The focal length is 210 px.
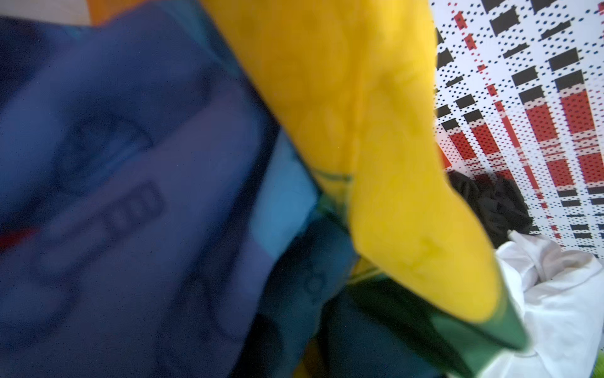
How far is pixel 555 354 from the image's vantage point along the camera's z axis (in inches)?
10.61

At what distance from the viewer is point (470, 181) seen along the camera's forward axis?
0.420 metres

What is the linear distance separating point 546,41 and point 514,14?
51 mm

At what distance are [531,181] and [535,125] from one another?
0.129m

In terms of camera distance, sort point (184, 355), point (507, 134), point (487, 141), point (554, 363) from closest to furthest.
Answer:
point (184, 355) → point (554, 363) → point (507, 134) → point (487, 141)

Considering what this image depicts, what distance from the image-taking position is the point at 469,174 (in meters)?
0.437

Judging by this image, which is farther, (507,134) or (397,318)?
(507,134)

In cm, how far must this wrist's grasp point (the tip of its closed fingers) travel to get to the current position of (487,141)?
44.3

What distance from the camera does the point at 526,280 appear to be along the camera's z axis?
303mm

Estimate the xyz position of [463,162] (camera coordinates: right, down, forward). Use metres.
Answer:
(0.315, -0.046, 0.423)

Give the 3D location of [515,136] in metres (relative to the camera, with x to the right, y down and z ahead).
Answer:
(0.346, -0.077, 0.348)

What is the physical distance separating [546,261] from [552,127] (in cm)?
19.1

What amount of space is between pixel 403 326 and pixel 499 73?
38.4 cm

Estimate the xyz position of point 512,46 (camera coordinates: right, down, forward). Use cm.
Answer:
(26.0, -16.6, 26.6)

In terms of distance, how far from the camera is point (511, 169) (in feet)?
1.294

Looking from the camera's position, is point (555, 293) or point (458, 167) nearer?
point (555, 293)

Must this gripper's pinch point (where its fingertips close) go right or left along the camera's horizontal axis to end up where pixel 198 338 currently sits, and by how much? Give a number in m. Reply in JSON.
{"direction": "left", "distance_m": 0.025}

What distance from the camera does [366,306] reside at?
0.062 m

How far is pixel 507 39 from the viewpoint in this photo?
0.862ft

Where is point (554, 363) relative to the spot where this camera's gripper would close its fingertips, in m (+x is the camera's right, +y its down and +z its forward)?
(0.316, 0.159, 0.173)

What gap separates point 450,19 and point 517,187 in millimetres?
340

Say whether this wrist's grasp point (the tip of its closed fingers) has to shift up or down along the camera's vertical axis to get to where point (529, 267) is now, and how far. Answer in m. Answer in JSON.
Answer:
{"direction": "down", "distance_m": 0.061}

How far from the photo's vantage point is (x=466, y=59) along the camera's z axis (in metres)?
0.295

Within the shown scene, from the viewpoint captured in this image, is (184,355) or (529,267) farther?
(529,267)

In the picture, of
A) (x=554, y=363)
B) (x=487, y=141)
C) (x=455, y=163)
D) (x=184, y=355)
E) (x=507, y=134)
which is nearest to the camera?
(x=184, y=355)

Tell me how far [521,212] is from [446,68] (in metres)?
0.273

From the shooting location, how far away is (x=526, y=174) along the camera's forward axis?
388 millimetres
